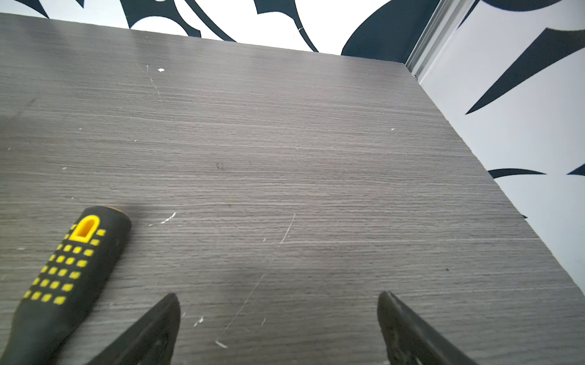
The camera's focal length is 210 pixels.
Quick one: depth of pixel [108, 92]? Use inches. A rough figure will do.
Close to 9 inches.

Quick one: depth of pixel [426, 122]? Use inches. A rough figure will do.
Close to 11 inches.

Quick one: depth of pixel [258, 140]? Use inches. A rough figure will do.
Close to 9 inches.

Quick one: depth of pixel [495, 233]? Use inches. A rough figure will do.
Close to 8 inches.

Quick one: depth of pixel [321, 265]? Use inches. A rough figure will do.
Close to 6 inches.

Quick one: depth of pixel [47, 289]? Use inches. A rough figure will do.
Close to 4 inches.

